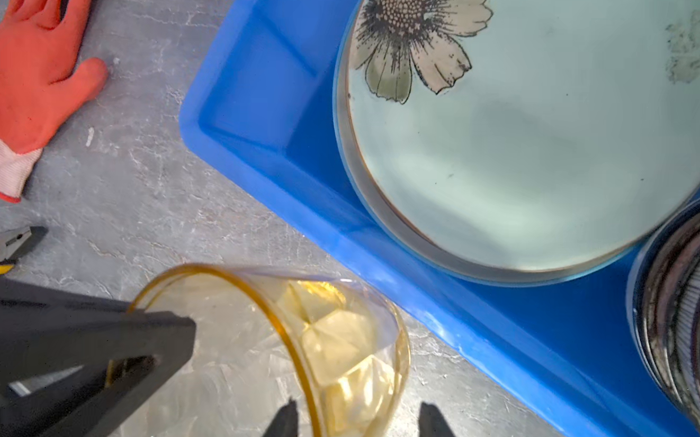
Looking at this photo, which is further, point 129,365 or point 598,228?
point 598,228

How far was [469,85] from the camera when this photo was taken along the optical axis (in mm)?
207

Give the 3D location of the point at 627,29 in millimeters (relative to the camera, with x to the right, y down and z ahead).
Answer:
(151, -96, 191)

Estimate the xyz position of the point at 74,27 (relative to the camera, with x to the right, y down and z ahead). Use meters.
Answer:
(-0.243, -0.158, 0.322)

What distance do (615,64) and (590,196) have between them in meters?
0.069

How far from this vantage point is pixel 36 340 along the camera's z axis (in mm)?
78

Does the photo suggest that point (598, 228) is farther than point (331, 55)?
No

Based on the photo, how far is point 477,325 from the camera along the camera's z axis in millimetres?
163

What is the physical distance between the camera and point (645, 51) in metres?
0.189

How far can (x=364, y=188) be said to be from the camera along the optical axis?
209 mm

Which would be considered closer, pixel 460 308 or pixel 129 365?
pixel 129 365

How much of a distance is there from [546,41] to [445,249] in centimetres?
12.4

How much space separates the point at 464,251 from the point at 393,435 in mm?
148

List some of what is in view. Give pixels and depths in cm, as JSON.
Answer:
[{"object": "blue bin", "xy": [263, 97], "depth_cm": 22.4}, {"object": "orange glove", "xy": [30, 65], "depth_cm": 32.5}]

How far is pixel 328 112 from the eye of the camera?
0.876ft

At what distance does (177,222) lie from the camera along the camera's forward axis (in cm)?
30.9

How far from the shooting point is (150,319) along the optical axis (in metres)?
0.112

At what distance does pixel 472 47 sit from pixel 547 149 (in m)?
0.070
